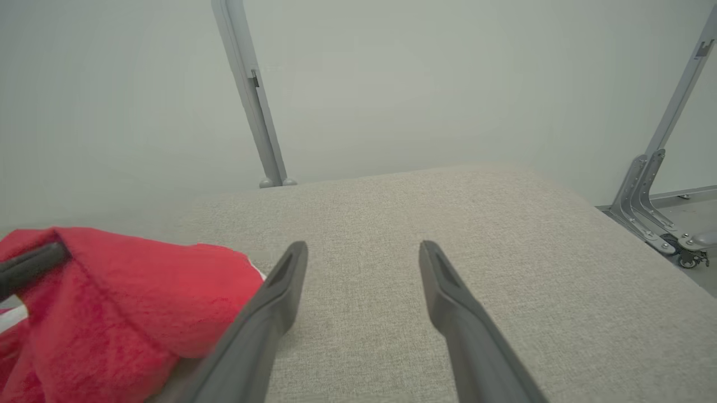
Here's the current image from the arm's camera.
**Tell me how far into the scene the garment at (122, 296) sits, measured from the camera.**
Approximately 13.8 centimetres.

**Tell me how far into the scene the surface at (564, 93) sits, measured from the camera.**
Approximately 63.7 centimetres.

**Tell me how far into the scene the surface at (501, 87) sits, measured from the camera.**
Approximately 62.6 centimetres.

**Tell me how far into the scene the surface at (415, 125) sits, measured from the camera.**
Approximately 67.1 centimetres.

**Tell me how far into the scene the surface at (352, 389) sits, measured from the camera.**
Approximately 17.8 centimetres.

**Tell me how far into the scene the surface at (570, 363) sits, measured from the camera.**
Approximately 17.9 centimetres.

